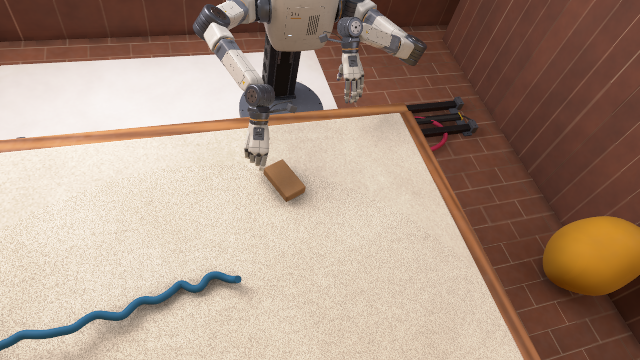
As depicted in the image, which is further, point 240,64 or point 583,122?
point 583,122

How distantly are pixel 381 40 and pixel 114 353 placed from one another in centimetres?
130.4

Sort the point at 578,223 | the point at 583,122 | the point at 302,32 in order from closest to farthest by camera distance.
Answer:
the point at 302,32 < the point at 578,223 < the point at 583,122

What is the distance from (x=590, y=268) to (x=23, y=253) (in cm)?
215.5

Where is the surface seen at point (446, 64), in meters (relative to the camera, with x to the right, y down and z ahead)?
(0.928, -0.848, 3.271)

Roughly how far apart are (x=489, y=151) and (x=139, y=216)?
2.206 metres

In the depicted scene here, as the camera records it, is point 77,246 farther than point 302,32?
No

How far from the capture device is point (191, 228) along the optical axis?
4.497ft

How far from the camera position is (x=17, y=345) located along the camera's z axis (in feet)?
3.638

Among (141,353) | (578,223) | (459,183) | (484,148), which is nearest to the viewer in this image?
(141,353)

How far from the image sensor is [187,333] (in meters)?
1.192

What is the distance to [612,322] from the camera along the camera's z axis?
226.5cm

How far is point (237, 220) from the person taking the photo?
141.3 cm

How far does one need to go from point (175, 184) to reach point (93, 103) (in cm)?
140.1

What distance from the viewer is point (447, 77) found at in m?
3.185

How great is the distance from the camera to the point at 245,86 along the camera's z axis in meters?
1.365

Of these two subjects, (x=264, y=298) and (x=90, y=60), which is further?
(x=90, y=60)

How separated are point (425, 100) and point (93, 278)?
2361 millimetres

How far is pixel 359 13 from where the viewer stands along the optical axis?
5.992 feet

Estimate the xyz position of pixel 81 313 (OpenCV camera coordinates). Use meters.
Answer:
(-0.630, 0.352, 1.177)

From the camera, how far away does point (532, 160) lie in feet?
8.931

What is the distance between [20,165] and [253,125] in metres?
0.743

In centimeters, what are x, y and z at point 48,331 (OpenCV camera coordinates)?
(-65.3, 36.4, 107.2)
